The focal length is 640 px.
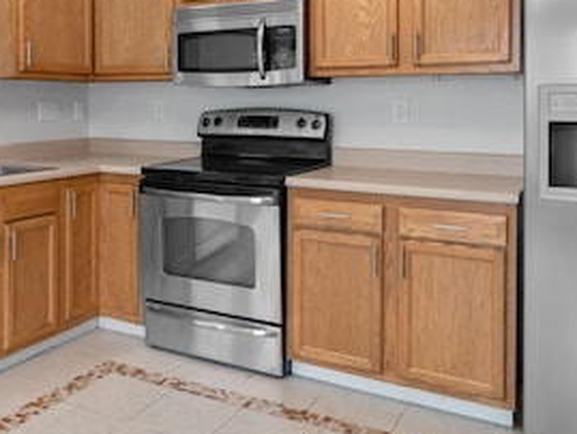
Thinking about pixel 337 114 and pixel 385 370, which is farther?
pixel 337 114

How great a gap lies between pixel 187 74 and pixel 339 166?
945 mm

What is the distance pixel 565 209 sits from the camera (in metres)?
2.27

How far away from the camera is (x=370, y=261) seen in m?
2.80

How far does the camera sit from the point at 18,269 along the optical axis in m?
2.94

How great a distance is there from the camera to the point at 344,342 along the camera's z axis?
9.57 ft

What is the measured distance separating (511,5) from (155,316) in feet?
7.20

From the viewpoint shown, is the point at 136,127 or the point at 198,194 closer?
the point at 198,194

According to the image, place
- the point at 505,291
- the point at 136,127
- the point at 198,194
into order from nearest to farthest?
the point at 505,291, the point at 198,194, the point at 136,127

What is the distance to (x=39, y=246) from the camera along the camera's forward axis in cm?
305

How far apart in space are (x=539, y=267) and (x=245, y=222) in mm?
1242

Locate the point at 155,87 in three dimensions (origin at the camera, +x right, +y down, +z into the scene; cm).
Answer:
(-85, -83, 392)

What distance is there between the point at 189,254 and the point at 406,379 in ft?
3.71

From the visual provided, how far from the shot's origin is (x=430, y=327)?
2.74 metres

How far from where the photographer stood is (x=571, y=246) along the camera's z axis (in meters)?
2.27

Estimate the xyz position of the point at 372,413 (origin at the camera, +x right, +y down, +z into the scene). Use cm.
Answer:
(32, 78, 280)

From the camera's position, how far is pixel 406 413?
9.26ft

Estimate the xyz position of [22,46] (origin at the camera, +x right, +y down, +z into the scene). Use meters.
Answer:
(-1.41, -0.90, 3.16)

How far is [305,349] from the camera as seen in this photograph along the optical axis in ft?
9.88

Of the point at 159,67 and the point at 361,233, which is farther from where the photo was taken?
the point at 159,67

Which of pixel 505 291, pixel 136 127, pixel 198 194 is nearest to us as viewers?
pixel 505 291

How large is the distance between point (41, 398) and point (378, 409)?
1.42m

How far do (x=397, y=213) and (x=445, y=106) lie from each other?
2.54ft
